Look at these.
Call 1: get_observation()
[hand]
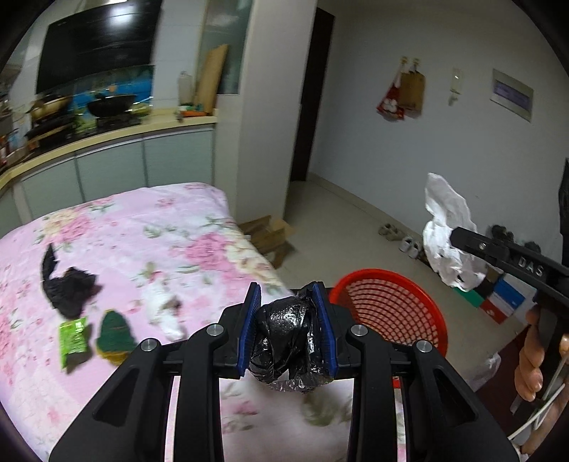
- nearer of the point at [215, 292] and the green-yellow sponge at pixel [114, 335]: the green-yellow sponge at pixel [114, 335]
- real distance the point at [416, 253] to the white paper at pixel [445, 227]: 159.2 centimetres
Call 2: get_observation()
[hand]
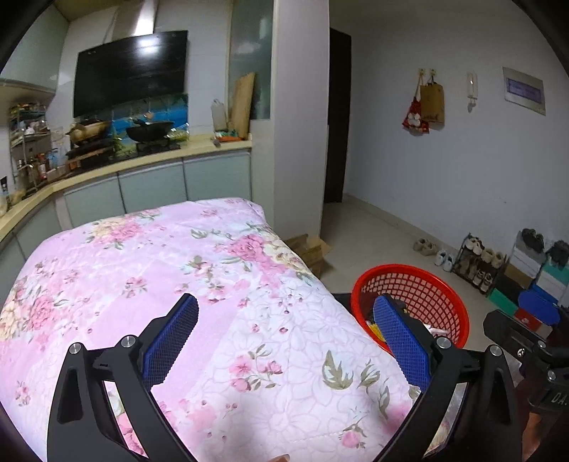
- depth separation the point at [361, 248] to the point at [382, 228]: 30.6 centimetres
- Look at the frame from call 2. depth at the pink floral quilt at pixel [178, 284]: 28.1 centimetres
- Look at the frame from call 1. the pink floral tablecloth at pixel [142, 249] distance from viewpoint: 27.6 centimetres
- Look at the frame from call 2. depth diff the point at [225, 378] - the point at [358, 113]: -178.3 centimetres
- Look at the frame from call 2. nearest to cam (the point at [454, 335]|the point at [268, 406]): the point at [268, 406]
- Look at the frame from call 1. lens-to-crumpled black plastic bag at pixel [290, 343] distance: 8.6 centimetres
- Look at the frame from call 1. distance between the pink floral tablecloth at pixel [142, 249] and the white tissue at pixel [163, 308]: 11.7 centimetres
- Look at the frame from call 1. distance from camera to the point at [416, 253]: 147.4 centimetres
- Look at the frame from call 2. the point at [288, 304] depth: 25.6 centimetres
